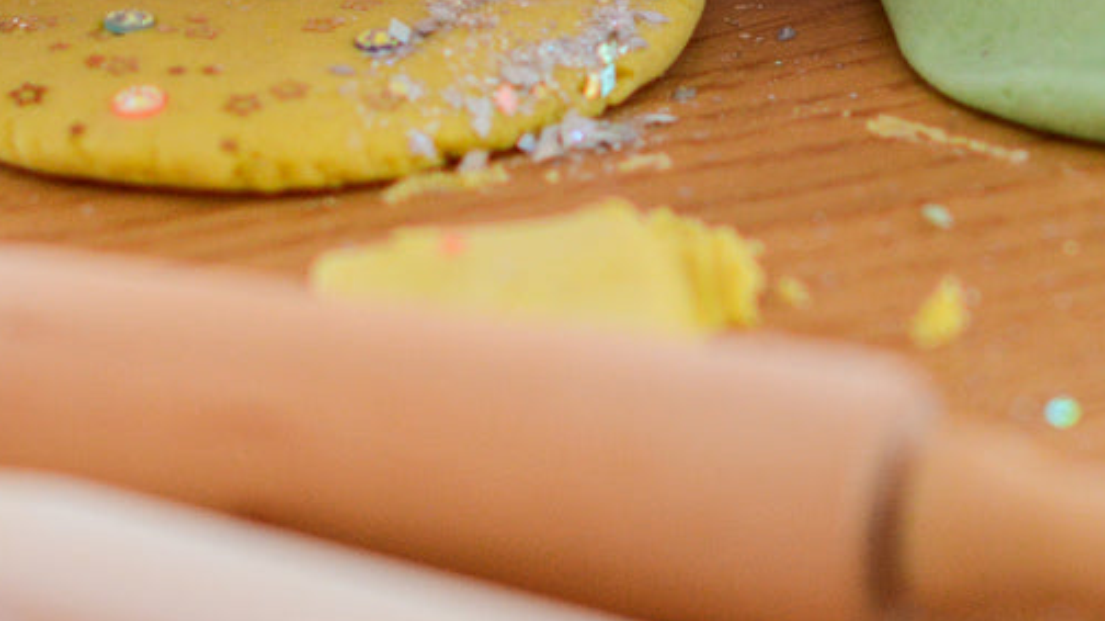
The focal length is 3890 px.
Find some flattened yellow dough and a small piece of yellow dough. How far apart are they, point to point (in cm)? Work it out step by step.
Flattened yellow dough: at (270, 20), depth ~ 42.4 cm
Small piece of yellow dough: at (562, 268), depth ~ 36.6 cm
Offset across the image ~ 3.9 cm
Depth offset = 42.4 - 36.6 = 5.8 cm
Straight-line distance = sqrt(offset across the image**2 + depth offset**2) = sqrt(3.9**2 + 5.8**2) = 7.0 cm
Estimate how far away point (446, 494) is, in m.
0.322
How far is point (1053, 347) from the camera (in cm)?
36.3
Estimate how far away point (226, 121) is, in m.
0.401
